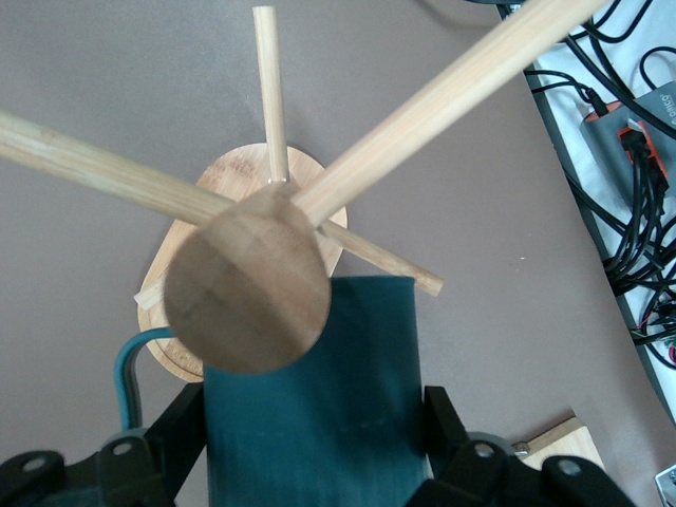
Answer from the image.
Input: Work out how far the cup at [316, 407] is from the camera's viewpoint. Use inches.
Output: 4.4 in
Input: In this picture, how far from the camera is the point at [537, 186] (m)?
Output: 0.365 m
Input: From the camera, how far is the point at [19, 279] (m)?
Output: 0.331 m
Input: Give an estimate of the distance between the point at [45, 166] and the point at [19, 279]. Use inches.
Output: 12.5 in
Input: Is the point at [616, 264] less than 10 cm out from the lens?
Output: no
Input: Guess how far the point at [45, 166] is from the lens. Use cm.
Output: 8.7 cm
